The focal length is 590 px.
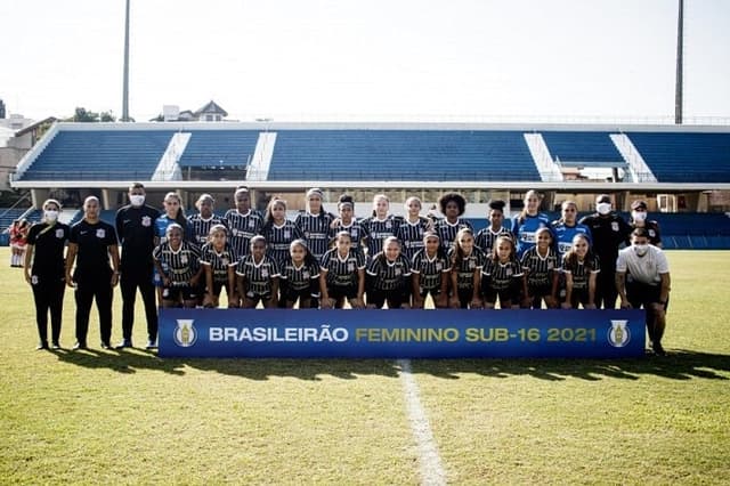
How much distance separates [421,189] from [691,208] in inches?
794

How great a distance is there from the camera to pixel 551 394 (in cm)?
569

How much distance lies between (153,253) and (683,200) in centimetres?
4454

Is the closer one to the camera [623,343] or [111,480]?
[111,480]

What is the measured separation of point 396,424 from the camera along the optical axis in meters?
4.84

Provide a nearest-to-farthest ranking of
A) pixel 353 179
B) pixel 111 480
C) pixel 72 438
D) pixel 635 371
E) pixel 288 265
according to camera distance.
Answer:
pixel 111 480 → pixel 72 438 → pixel 635 371 → pixel 288 265 → pixel 353 179

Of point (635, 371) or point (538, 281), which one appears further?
point (538, 281)

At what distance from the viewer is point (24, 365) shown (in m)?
6.73

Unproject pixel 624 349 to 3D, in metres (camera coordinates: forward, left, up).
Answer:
(7.15, -3.13, -1.28)

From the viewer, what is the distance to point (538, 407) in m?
5.28

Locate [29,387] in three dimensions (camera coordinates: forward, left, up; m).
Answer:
(5.87, 3.32, -1.43)

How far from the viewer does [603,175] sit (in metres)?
41.5

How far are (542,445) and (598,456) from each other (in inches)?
15.5

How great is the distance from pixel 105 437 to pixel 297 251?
3574mm

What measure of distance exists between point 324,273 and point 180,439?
11.6ft

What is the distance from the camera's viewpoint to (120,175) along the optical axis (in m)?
38.4

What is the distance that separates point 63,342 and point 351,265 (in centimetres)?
409

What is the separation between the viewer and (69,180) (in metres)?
37.6

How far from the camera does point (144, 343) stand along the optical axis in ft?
26.6

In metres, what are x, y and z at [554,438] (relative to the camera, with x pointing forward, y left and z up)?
(4.57, -1.46, -1.51)

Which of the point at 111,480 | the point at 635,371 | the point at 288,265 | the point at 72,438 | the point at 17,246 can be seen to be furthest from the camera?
the point at 17,246

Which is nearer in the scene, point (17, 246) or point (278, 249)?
point (278, 249)

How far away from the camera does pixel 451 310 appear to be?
7000 millimetres
